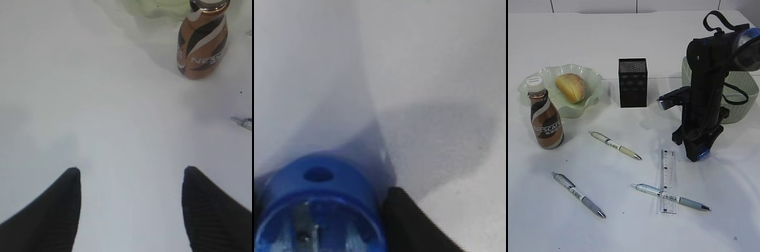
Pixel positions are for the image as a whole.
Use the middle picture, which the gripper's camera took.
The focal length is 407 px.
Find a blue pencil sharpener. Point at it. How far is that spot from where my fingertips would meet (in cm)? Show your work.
Where the fingertips would meet: pixel (317, 198), depth ≈ 12.1 cm
Blue pencil sharpener: pixel (318, 239), depth ≈ 10.3 cm
Forward = object depth - fingertip depth = 10.3 - 12.1 = -1.8 cm
Right of the fingertips ≈ 0.0 cm
Down from the fingertips ≈ 0.7 cm
Distance = √(forward² + right² + down²) = √((-1.8)² + 0.0² + 0.7²) = 1.9 cm
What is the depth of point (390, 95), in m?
0.108
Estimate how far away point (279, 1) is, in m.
0.097
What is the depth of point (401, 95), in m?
0.108
